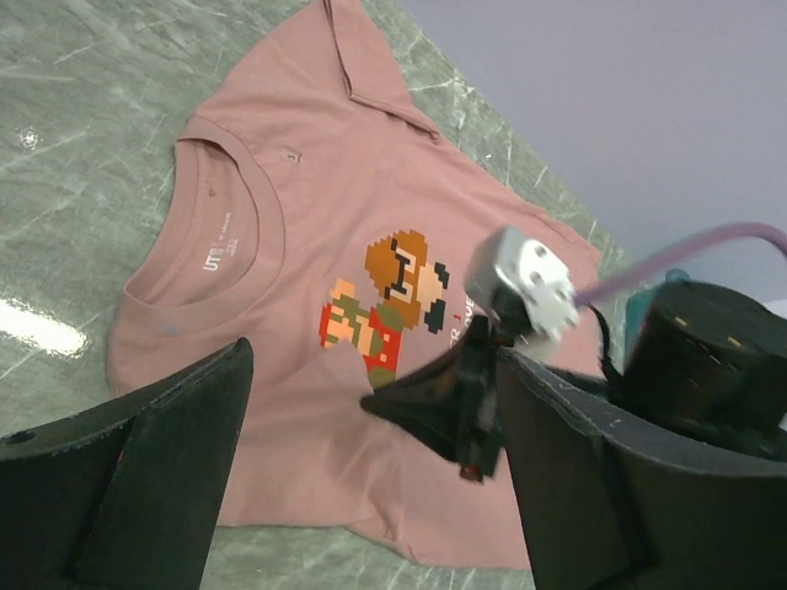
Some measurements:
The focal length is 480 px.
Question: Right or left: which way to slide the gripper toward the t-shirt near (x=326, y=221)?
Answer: Left, judging by the image.

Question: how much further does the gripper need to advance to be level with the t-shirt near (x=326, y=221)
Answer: Looks like 260 millimeters.

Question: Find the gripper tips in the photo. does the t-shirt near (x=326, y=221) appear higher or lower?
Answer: In the photo, the t-shirt near (x=326, y=221) appears higher than the gripper tips.

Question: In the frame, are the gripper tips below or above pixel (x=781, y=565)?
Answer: In the frame, the gripper tips are above pixel (x=781, y=565).

